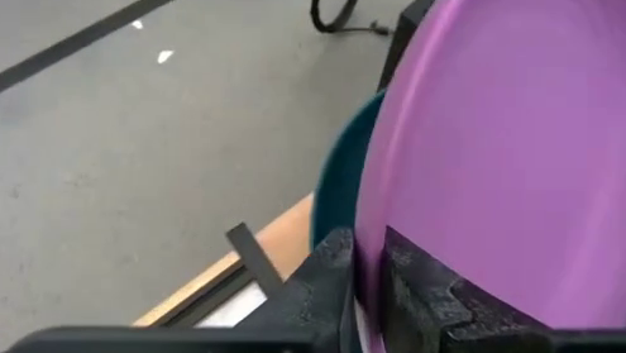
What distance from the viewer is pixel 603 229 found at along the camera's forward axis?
192mm

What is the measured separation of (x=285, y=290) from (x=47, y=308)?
1376 millimetres

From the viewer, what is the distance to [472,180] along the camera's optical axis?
13.8cm

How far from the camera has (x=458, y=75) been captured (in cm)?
12.1

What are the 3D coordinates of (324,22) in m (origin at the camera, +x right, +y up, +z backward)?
(0.044, 0.572, -1.515)

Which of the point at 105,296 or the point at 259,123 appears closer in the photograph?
the point at 105,296

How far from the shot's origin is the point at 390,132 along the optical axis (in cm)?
9.2

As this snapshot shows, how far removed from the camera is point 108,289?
1193mm

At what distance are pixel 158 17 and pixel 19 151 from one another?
67.0 centimetres

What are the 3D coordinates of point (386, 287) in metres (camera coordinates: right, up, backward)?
(0.016, -0.024, -0.087)

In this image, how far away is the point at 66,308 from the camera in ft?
3.845

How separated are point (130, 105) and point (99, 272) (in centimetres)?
56.3

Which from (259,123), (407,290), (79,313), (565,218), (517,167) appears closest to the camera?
(407,290)

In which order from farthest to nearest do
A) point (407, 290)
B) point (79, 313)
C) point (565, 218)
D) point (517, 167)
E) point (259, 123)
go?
point (259, 123) > point (79, 313) > point (565, 218) > point (517, 167) > point (407, 290)

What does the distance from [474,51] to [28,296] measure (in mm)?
1418

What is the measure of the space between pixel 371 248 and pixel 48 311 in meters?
1.367

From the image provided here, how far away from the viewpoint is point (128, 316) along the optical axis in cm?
116.5

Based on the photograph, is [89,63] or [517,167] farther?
[89,63]

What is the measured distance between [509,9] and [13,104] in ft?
5.549

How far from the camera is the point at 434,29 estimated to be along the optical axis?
3.62 inches

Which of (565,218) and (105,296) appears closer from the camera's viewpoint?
(565,218)

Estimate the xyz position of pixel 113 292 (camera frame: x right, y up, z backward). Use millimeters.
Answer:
(-573, -334, -1188)

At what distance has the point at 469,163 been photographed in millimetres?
135
